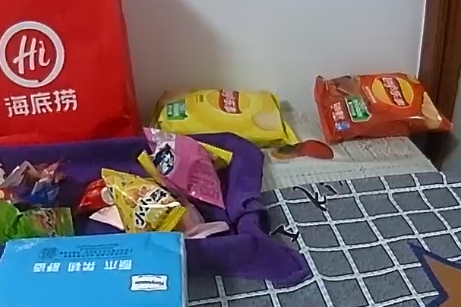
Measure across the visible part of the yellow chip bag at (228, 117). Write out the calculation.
Physical size ≈ 17.6 cm
Edge pixels: (154, 113), (286, 121)
Size in the image = √((286 − 154)² + (121 − 113)²) = 132 px
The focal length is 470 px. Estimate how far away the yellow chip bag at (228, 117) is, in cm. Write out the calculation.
Distance from the camera = focal length × physical size ÷ size in the image = 470 × 17.6 ÷ 132 = 62.7 cm
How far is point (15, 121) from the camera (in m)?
0.578
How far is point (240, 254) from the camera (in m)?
0.402
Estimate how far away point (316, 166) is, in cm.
56.0
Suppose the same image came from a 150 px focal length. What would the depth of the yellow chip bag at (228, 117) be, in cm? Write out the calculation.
Distance from the camera = focal length × physical size ÷ size in the image = 150 × 17.6 ÷ 132 = 20.0 cm
